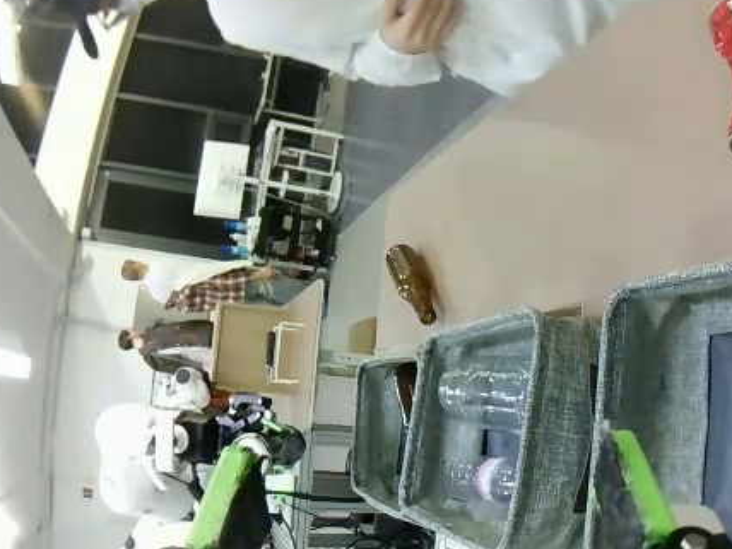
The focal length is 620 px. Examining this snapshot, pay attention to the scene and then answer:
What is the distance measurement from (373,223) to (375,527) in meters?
2.121

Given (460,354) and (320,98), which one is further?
(320,98)

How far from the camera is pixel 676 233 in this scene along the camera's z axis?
0.485 metres

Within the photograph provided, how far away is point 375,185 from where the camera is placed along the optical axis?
4.156 meters

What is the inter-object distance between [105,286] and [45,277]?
72.3 cm

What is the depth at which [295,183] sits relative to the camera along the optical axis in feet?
15.601

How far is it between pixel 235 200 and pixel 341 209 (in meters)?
0.833

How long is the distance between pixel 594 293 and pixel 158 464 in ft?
2.029

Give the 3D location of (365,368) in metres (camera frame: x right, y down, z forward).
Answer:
(-0.002, 0.160, 1.051)

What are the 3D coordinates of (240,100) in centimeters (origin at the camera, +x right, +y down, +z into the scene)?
(-115.5, -158.1, 544.8)

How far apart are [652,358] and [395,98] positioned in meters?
3.825

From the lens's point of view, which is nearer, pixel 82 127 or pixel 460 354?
pixel 460 354

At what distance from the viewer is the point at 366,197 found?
435.2 centimetres

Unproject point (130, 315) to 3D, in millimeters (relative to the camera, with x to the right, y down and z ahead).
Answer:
(-2076, 352, 5225)

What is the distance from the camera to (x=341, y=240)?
4.781m

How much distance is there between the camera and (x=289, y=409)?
2.553m

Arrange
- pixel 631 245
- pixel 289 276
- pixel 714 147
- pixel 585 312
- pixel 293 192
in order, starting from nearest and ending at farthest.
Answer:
pixel 714 147
pixel 631 245
pixel 585 312
pixel 293 192
pixel 289 276

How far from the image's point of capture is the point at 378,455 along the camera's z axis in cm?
103.8

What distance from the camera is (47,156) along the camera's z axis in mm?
4689

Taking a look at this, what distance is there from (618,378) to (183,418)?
61.9cm

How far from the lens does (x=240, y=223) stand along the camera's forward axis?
500.9 cm

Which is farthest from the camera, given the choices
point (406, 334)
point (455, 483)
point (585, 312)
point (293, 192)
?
point (293, 192)
